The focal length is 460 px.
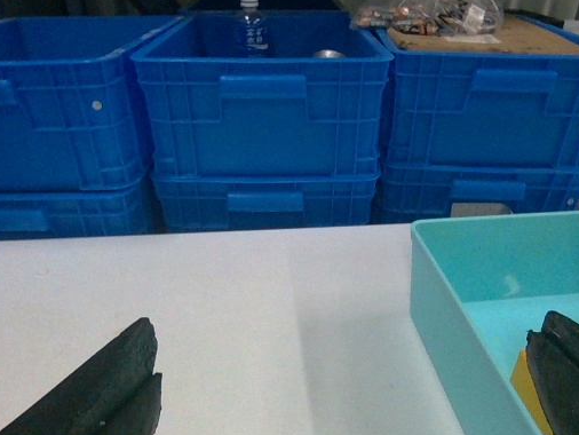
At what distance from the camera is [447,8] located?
2.506ft

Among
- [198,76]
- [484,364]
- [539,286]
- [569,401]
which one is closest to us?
[569,401]

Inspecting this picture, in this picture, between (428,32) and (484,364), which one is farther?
(428,32)

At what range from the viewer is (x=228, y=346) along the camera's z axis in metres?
0.43

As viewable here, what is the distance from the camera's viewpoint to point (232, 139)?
601mm

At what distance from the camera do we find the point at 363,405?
370mm

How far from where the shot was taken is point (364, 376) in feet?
1.30

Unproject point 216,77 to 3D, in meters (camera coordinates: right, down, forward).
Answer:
(-0.086, -0.167, 0.554)

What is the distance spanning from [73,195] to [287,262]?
28.3 centimetres

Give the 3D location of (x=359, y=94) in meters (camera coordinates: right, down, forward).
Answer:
(0.087, -0.152, 0.569)

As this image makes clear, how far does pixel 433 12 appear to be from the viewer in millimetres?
759

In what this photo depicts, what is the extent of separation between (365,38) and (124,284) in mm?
480

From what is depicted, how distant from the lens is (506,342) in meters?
0.42

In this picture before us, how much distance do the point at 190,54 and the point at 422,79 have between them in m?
0.43

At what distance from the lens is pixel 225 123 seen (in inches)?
23.18

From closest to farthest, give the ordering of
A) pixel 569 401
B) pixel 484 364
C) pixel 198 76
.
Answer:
1. pixel 569 401
2. pixel 484 364
3. pixel 198 76

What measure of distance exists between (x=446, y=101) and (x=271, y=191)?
0.27 metres

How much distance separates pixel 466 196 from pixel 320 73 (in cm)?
28.4

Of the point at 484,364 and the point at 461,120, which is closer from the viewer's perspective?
the point at 484,364

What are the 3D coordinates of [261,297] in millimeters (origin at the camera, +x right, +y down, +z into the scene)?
(-29, 85, 494)

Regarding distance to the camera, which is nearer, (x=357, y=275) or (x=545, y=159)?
(x=357, y=275)

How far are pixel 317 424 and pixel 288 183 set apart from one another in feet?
1.12

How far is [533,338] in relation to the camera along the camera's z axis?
4.08 inches
